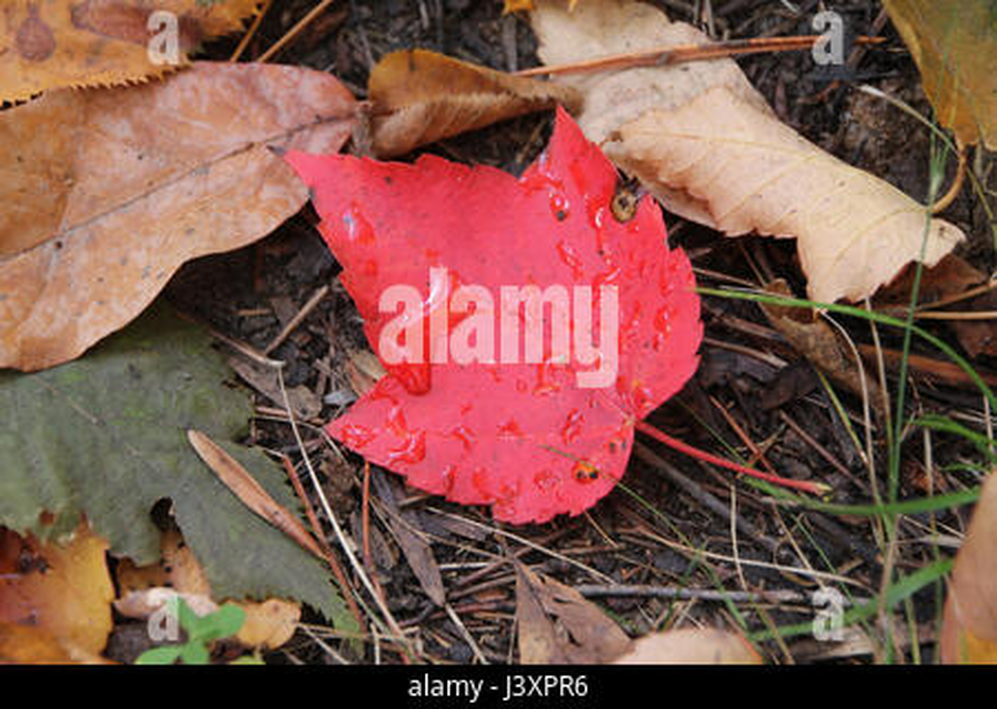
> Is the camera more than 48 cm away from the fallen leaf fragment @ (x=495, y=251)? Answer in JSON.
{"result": false}
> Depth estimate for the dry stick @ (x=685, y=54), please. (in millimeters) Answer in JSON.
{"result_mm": 257}
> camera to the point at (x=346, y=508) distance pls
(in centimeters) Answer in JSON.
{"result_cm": 24.0}
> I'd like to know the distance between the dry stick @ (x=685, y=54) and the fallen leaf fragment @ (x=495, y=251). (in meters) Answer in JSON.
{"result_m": 0.058}
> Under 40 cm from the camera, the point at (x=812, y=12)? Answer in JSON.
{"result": true}
